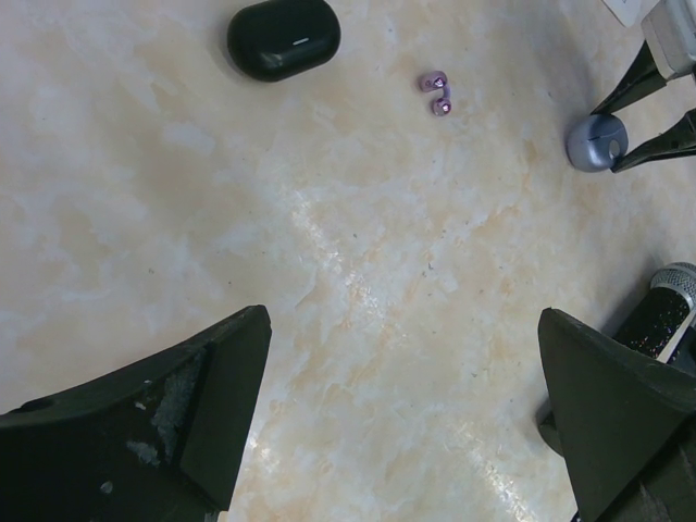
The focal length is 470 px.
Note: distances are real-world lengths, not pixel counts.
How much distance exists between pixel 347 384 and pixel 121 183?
16.7cm

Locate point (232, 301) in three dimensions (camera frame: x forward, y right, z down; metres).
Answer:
(0.265, -0.062, 0.022)

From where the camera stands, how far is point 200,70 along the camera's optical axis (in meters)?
0.260

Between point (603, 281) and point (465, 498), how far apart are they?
0.745 ft

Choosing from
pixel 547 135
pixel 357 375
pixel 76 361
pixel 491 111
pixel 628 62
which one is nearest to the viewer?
pixel 76 361

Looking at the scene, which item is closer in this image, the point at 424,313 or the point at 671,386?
the point at 671,386

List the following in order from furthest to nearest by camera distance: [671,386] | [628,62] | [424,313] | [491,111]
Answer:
[628,62] > [491,111] > [424,313] > [671,386]

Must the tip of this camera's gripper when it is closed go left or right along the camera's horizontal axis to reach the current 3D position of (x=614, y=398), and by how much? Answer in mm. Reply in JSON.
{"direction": "right", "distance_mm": 37}

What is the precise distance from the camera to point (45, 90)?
0.755 ft

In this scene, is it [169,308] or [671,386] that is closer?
[671,386]

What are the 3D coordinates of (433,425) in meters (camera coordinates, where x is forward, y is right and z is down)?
(0.322, 0.060, 0.115)

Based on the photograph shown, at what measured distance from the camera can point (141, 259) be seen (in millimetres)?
246

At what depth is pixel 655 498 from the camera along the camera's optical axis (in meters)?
0.074

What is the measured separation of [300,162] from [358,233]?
0.056m

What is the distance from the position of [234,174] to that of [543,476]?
1.093 feet

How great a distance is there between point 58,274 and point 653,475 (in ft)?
0.801

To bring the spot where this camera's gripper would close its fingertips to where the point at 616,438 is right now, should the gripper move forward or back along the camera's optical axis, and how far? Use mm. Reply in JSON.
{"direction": "back", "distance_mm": 59}

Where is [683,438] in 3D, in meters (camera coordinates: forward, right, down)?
(0.066, 0.051, 0.027)

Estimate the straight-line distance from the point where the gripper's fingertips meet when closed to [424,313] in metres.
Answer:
0.177

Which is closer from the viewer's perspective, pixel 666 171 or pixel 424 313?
pixel 424 313

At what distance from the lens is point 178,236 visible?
0.254 m

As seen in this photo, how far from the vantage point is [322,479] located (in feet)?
0.937

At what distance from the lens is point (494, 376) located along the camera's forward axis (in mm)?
347

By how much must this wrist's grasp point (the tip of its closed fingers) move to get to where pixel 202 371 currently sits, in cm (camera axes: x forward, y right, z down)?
(-4.3, -4.8, 0.5)

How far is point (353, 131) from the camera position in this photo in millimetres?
299

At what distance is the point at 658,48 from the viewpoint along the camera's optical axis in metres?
0.258

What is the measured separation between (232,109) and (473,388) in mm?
247
